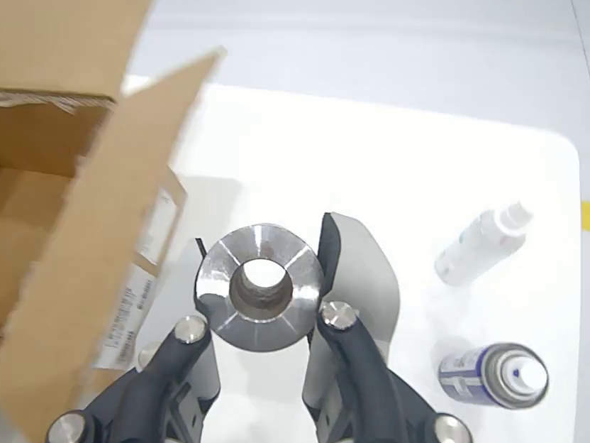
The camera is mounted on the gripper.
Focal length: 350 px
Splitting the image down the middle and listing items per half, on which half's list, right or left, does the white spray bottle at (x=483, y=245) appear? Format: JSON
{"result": "right"}
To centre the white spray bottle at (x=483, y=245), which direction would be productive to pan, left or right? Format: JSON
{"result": "right"}
